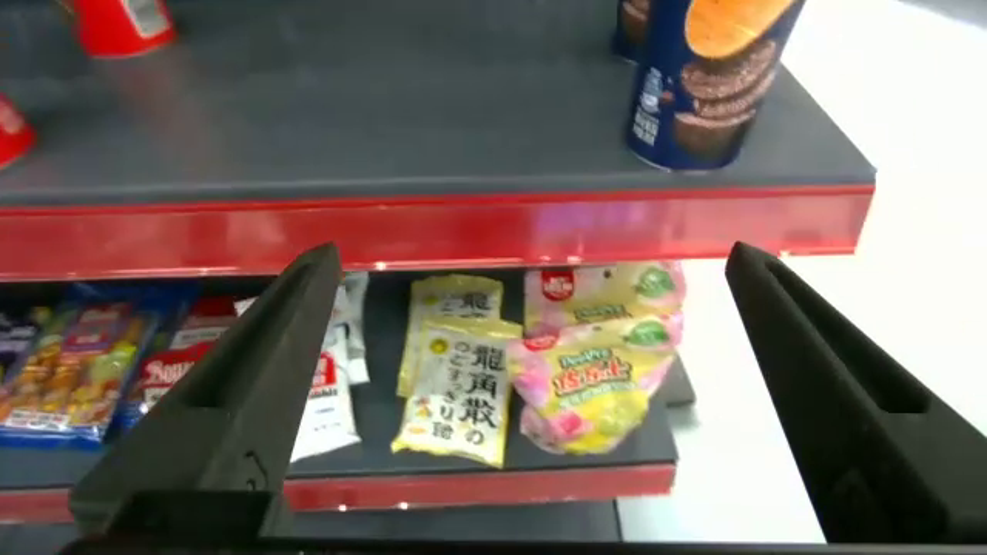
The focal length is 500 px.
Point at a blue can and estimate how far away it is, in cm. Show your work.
Location: (707, 68)
Edges: (638, 63), (766, 91)
Size in pixels = √((766 - 638)² + (91 - 63)²) = 131 px
Physical size ≈ 6.5 cm
Depth = focal length · physical size / size in pixels = 500 · 6.5 / 131 = 24.8 cm
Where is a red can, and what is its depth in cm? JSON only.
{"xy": [125, 25], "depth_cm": 36.6}
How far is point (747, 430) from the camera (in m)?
1.218
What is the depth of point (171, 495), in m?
0.063
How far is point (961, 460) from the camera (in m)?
0.067
